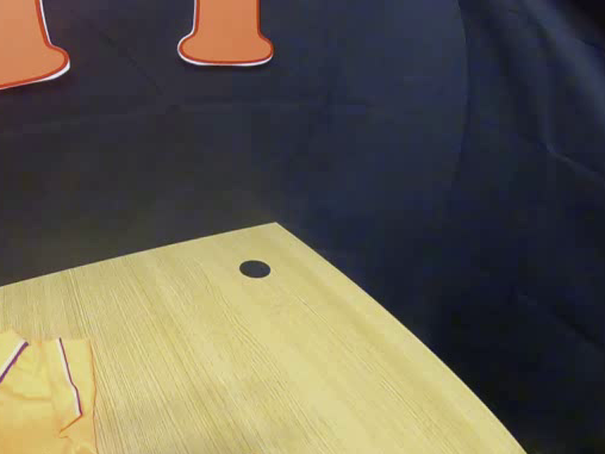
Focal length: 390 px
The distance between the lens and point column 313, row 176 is 768mm.
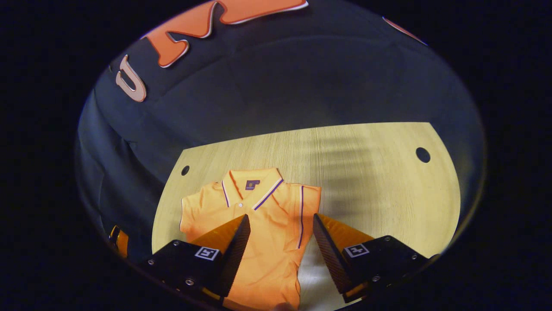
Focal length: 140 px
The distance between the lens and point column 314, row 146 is 355mm.
